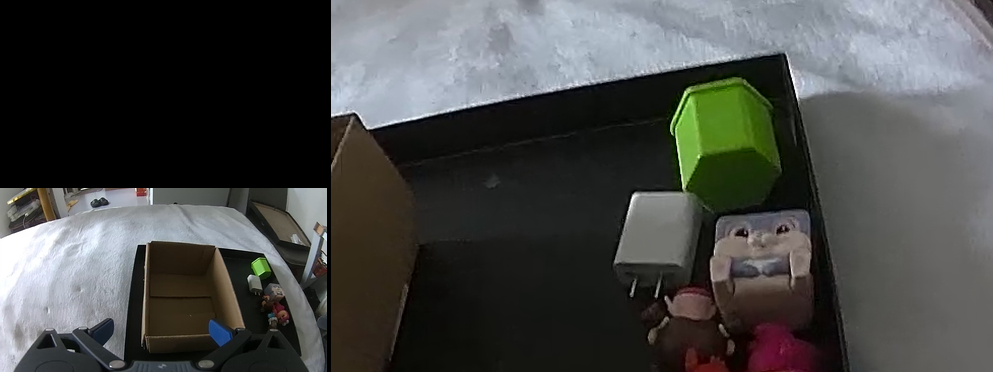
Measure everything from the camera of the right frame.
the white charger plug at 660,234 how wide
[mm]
35 millimetres
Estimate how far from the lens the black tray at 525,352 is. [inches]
13.0 inches
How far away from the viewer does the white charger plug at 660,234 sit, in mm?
337 millimetres
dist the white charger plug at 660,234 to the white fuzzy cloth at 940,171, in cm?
13.7 centimetres
